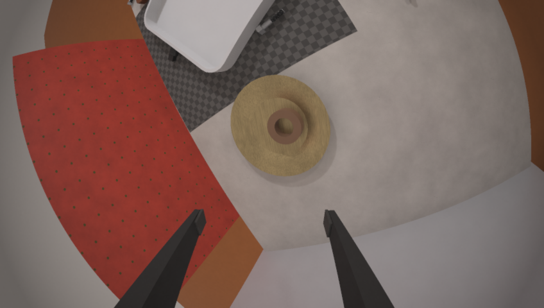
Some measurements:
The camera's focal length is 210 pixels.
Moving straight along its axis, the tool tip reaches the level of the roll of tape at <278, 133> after 0.226 metres.
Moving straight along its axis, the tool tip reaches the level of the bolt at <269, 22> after 0.230 metres.
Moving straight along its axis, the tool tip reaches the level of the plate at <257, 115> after 0.253 metres.
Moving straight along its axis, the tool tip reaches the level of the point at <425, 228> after 0.122 metres.
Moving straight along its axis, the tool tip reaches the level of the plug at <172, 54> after 0.298 metres.
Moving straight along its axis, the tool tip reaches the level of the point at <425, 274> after 0.032 metres.
